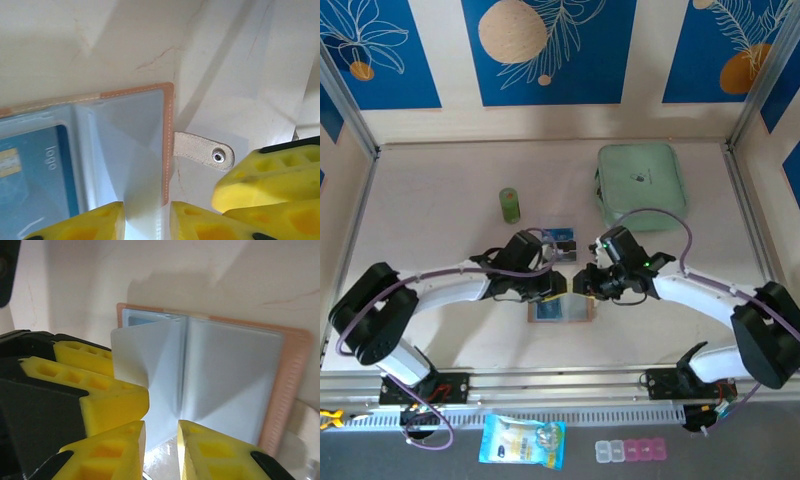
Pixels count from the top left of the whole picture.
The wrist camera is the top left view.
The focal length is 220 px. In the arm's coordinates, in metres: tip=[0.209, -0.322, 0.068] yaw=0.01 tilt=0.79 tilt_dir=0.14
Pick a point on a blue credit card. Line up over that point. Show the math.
Blue credit card: at (19, 170)
Where the gripper would land: (98, 178)
Gap right in the picture ~ -0.036 m
Gap up in the picture ~ 0.019 m
Picture right, in the arm's axes = (cos(yaw), sin(yaw)) = (cos(0.01), sin(0.01)) = (1.000, 0.010)
Picture up, in the arm's axes = (-sin(yaw), cos(yaw)) = (-0.010, 1.000)
Move = gap right * picture right + gap up * picture up = -0.036 * (1.000, 0.010) + 0.019 * (-0.010, 1.000) = (-0.036, 0.019) m
New position = tip + move = (0.209, -0.322) + (-0.036, 0.019) = (0.173, -0.303) m
Length of the move = sqrt((-0.036)**2 + 0.019**2) = 0.041 m
Lined up to begin with (within 0.02 m)? 0.041 >= 0.02, so no
